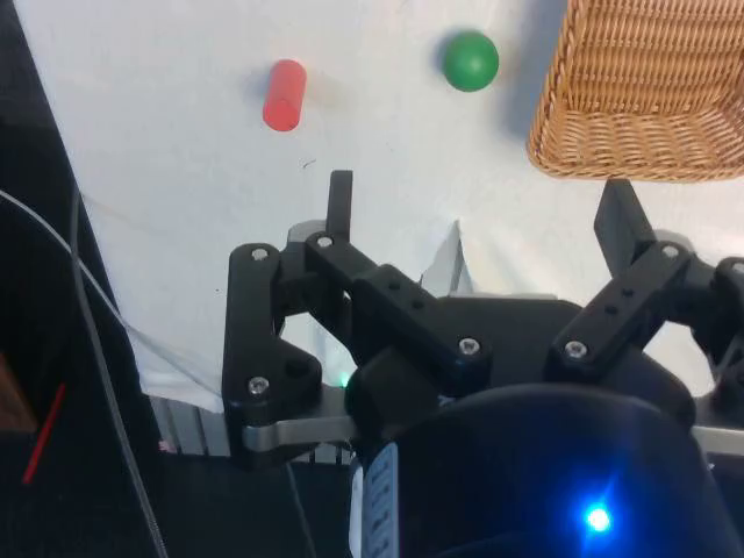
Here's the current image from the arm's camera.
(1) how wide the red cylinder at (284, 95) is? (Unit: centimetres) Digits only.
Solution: 3
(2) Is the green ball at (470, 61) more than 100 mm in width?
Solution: Nope.
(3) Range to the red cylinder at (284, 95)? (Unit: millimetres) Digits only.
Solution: 542
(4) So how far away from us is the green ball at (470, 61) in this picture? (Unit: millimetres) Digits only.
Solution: 530
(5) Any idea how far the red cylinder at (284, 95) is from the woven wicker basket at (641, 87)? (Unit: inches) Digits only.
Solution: 11
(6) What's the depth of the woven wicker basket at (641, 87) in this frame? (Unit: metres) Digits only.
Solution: 0.57
